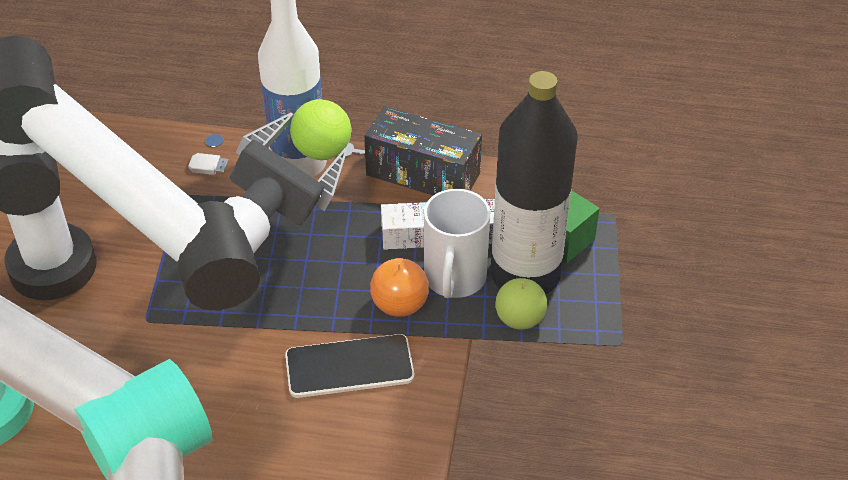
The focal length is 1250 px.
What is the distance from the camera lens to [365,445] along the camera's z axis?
1397 millimetres

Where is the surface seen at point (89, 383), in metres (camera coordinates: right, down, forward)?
(-0.310, 0.133, 1.160)

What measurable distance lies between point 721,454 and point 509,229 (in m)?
1.039

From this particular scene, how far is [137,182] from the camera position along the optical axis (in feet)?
4.392

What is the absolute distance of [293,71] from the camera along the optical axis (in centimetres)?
154.8

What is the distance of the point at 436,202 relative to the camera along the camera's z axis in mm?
1514

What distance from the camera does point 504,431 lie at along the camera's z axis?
234.3 cm

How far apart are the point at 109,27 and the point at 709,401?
5.807 feet

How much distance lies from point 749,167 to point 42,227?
1.804 meters

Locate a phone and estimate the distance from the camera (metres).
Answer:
(349,365), 1.462 metres

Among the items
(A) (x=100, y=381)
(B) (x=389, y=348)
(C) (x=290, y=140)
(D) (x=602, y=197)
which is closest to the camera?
(A) (x=100, y=381)

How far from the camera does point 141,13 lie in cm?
321.4

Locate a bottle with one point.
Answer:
[533, 187]

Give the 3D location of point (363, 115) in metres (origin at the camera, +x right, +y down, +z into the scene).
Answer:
(-0.142, -0.293, 2.947)

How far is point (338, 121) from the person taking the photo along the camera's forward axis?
152.8 cm

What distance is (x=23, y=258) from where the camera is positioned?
1.529 metres

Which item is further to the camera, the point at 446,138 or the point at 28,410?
the point at 446,138

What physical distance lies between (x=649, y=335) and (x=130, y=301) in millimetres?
1262

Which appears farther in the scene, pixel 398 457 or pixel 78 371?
pixel 398 457
